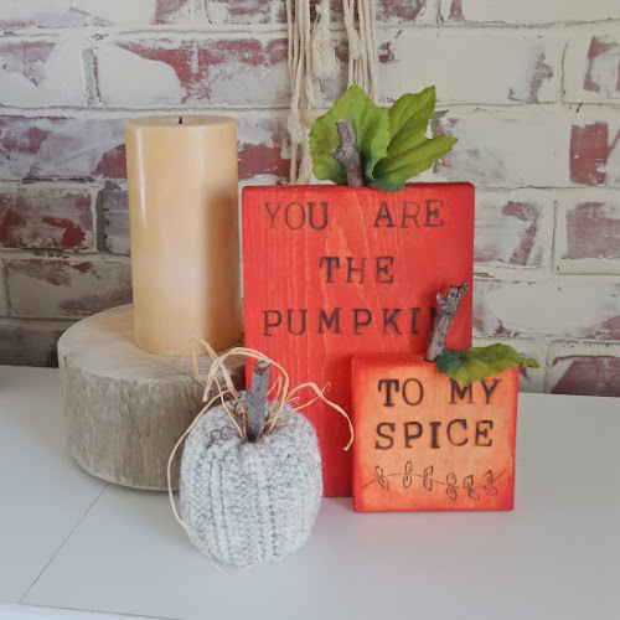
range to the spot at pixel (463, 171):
931 millimeters
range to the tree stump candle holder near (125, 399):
772 millimeters
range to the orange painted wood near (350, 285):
757 millimeters
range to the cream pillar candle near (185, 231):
782 millimeters
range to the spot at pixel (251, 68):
932 millimeters
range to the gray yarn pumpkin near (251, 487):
702 millimeters
